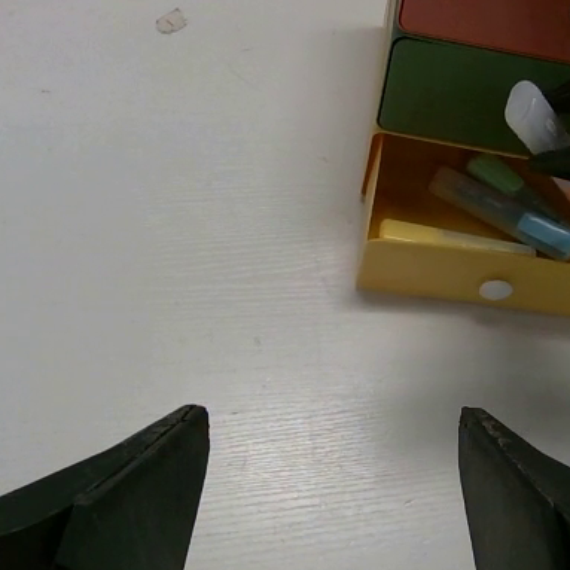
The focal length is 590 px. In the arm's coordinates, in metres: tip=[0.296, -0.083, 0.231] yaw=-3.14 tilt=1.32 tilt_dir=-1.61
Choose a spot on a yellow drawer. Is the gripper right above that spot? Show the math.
Yellow drawer: pixel (411, 259)
Where the gripper would land: (290, 534)
Gap right in the image ≈ 0.068 m
Gap up in the image ≈ 0.167 m
Image right, in the arm's axes = (cos(yaw), sin(yaw)) = (cos(-3.14), sin(-3.14)) = (-1.000, -0.002)
Image up, in the arm's axes = (-sin(yaw), cos(yaw)) = (0.002, -1.000)
Move = gap right × image right + gap up × image up = 0.068 × (-1.000, -0.002) + 0.167 × (0.002, -1.000) = (-0.068, -0.167) m
Goal = tip + move = (0.296, -0.083) + (-0.068, -0.167) = (0.228, -0.250) m
Length of the move = √((-0.068)² + (-0.167)²) = 0.180 m
Lined up (within 0.02 m)? 0.180 ≥ 0.02, so no
